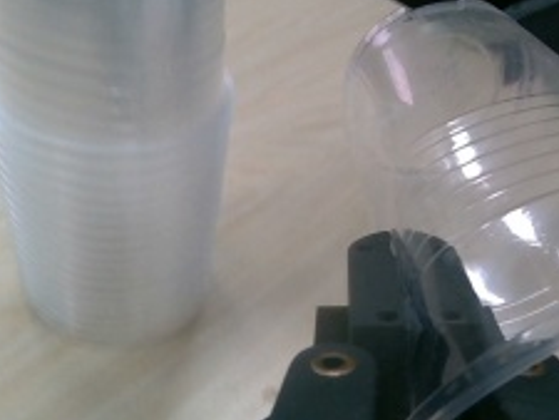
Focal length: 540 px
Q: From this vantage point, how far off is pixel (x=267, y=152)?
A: Approx. 31.3 cm
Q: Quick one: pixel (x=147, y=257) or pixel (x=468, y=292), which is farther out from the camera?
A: Pixel (x=147, y=257)
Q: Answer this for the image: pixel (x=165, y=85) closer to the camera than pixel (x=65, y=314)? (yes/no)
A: Yes
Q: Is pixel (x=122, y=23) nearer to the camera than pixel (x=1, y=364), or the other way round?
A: Pixel (x=122, y=23)
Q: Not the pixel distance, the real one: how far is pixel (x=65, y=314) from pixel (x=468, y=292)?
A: Approx. 16.1 cm
